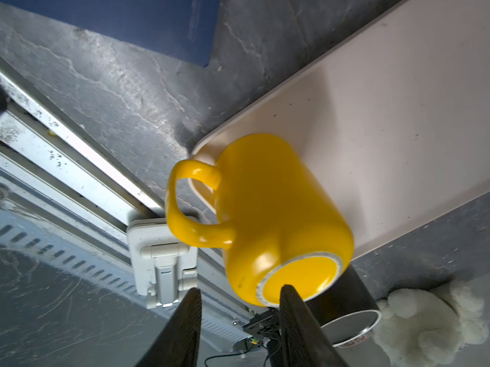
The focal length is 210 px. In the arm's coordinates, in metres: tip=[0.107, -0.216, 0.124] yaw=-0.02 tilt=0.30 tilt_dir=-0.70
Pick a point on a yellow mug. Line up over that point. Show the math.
Yellow mug: at (282, 233)
Going straight down, the gripper lands at: (228, 245)
Offset right in the image: about 0.027 m
Offset up in the image: about 0.012 m
Image right, in the arm's axes = (cos(yaw), sin(yaw)) = (cos(-0.02), sin(-0.02)) = (1.000, -0.020)
Image up, in the arm's axes = (-sin(yaw), cos(yaw)) = (0.020, 1.000)
Move = offset right * image right + offset up * image up = 0.027 * (1.000, -0.020) + 0.012 * (0.020, 1.000) = (0.027, 0.011) m
Target = tip + move = (0.107, -0.216) + (0.027, 0.011) = (0.134, -0.205) m
Length of the move = sqrt(0.027^2 + 0.011^2) = 0.029 m
Lined up to begin with (within 0.02 m)? 0.029 >= 0.02, so no
